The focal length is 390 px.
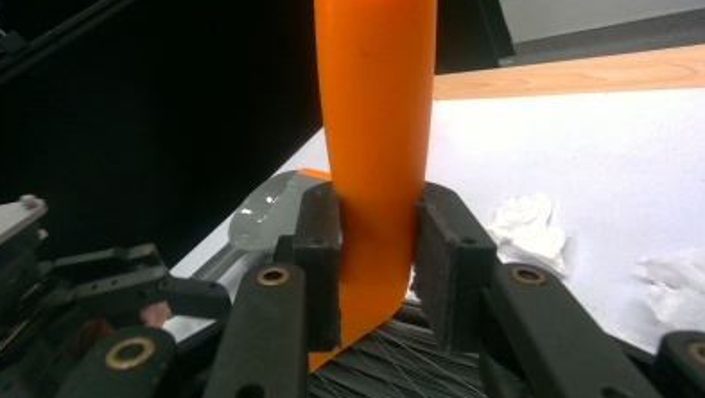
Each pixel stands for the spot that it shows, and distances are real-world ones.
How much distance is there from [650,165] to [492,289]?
0.274m

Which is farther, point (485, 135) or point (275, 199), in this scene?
point (275, 199)

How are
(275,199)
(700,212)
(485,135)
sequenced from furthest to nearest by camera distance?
(275,199) → (485,135) → (700,212)

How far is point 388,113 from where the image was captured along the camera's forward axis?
3.29 inches

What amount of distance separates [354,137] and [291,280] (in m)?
0.035

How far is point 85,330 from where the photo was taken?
201 millimetres

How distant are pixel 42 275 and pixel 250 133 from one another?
2.904ft

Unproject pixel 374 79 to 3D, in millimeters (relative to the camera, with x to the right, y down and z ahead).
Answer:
(4, -25, 80)

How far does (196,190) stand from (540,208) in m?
0.887

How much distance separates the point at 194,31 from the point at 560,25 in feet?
4.928

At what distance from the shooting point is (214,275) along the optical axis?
1.365 feet

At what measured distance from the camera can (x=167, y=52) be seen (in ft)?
2.998

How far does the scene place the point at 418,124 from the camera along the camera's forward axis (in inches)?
3.44

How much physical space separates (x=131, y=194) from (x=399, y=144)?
0.978 metres

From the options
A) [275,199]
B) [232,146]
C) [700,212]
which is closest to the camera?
[700,212]

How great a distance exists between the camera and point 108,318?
8.00 inches

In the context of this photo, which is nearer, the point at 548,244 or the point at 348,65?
the point at 348,65

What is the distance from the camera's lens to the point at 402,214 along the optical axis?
0.094 m

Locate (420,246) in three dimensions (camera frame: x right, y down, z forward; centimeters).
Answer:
(1.7, 1.2, 9.6)

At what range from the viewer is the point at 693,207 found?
23.9 cm

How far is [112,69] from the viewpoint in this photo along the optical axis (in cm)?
85.6

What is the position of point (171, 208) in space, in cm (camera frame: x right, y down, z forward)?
(-45.4, 2.4, 96.2)

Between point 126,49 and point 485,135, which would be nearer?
point 485,135
